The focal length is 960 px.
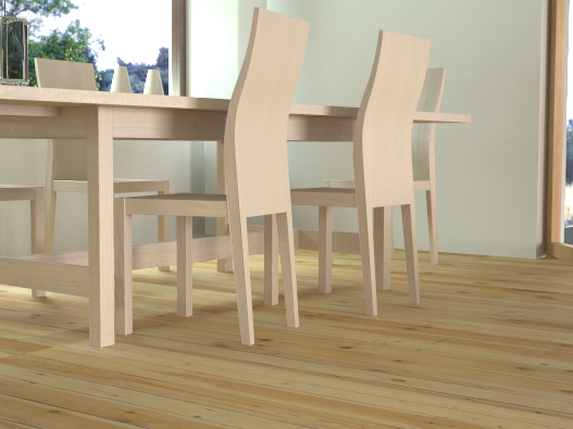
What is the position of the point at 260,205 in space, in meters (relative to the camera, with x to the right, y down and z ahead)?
(-0.08, -0.03, 3.04)

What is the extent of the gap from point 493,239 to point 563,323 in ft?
6.86

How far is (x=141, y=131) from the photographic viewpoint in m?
3.01

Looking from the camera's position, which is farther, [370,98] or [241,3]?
[241,3]

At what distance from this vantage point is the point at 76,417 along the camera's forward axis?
2.17 meters

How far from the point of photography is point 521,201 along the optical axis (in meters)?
5.25

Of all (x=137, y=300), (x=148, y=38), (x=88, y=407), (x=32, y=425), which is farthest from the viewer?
(x=148, y=38)

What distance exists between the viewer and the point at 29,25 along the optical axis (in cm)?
569

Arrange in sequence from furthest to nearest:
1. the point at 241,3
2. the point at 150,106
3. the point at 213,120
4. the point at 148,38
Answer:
1. the point at 148,38
2. the point at 241,3
3. the point at 213,120
4. the point at 150,106

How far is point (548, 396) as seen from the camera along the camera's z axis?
2316 mm

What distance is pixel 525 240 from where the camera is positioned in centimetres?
525

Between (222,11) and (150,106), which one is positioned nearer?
(150,106)

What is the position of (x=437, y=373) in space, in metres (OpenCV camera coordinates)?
(0.41, 0.43, 2.57)

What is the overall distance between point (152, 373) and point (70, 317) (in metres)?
0.93

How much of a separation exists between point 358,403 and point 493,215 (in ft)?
10.7

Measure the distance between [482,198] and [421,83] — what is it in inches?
74.1

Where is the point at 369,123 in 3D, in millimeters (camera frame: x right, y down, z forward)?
(298, -328, 3451)

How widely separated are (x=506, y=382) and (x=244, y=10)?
390 centimetres

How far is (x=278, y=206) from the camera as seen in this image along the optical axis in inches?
124

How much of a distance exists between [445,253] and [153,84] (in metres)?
2.09

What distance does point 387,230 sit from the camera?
406cm

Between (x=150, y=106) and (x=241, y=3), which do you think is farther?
(x=241, y=3)

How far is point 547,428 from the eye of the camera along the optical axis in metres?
2.06
